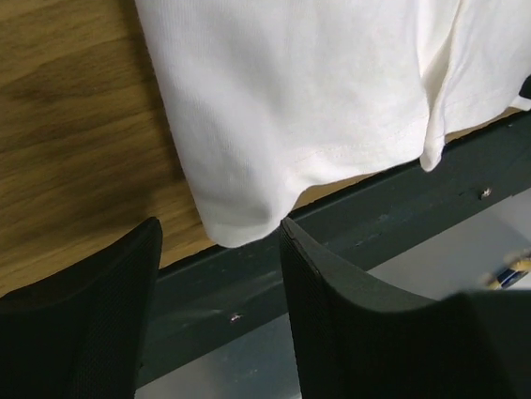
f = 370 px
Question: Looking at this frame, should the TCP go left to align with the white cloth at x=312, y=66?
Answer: no

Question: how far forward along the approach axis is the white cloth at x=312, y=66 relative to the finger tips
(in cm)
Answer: That'd be 2.4 cm.

